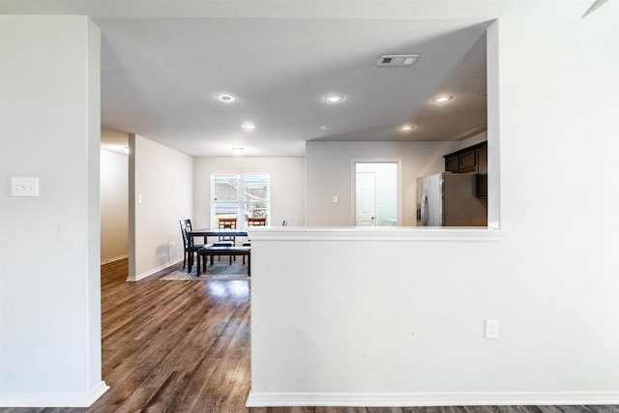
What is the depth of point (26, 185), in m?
1.740
